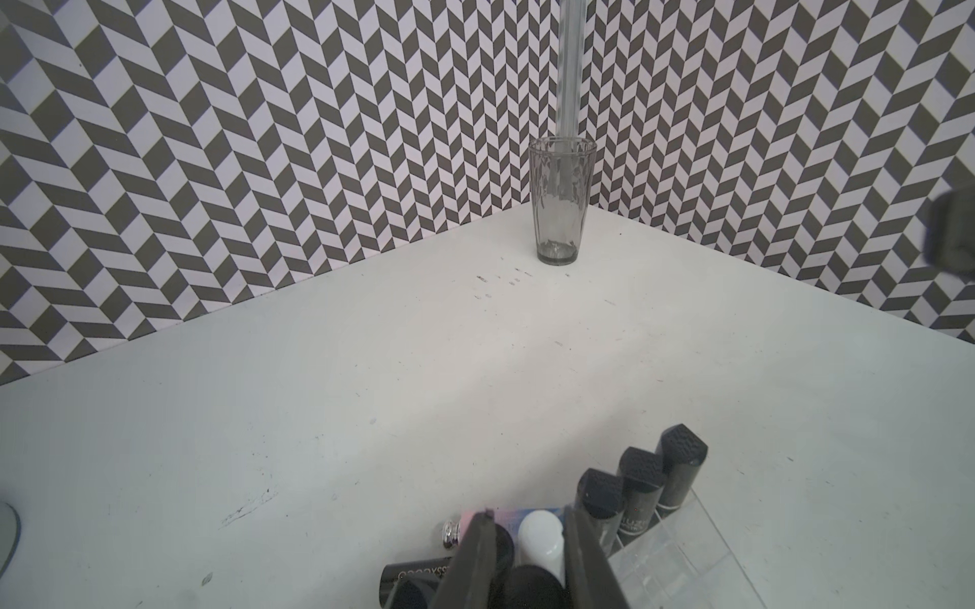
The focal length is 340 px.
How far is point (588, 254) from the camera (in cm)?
50.5
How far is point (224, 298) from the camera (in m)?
0.43
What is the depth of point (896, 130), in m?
0.37
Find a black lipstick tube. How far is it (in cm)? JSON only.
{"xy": [527, 587], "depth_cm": 6.4}
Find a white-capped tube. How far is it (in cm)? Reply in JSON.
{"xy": [541, 537], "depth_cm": 7.9}
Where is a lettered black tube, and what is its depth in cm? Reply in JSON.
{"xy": [427, 566], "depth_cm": 19.8}
